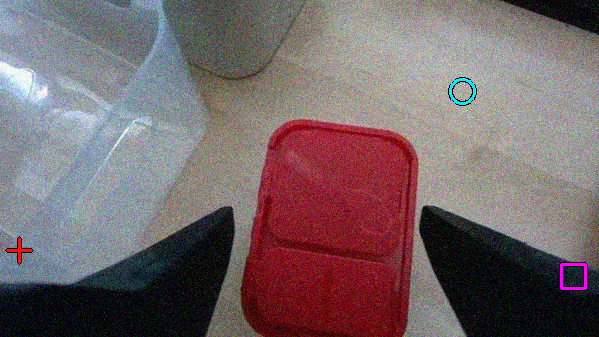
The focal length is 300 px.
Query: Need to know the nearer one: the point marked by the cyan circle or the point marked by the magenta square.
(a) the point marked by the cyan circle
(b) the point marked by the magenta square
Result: b
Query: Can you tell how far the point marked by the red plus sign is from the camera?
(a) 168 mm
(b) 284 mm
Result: a
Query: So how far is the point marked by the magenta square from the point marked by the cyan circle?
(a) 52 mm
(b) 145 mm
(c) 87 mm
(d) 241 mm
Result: b
